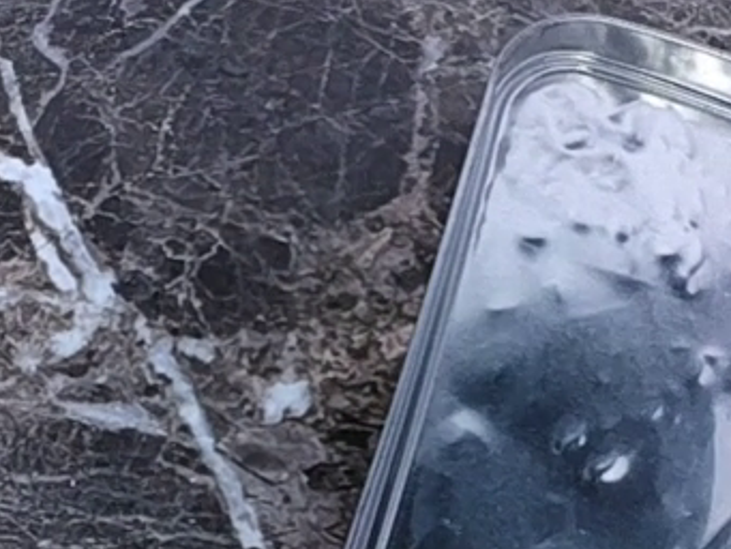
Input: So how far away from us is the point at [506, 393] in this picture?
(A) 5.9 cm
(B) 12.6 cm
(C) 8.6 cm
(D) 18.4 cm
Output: (B) 12.6 cm
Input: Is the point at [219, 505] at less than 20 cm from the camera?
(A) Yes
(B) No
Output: (A) Yes
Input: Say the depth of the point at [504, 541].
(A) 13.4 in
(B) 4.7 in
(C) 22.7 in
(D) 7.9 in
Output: (B) 4.7 in
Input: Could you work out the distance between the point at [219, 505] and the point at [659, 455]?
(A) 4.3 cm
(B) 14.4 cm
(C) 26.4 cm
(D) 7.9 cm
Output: (D) 7.9 cm
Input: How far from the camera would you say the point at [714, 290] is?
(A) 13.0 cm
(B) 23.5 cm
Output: (A) 13.0 cm
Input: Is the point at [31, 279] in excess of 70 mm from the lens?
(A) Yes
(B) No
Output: (A) Yes
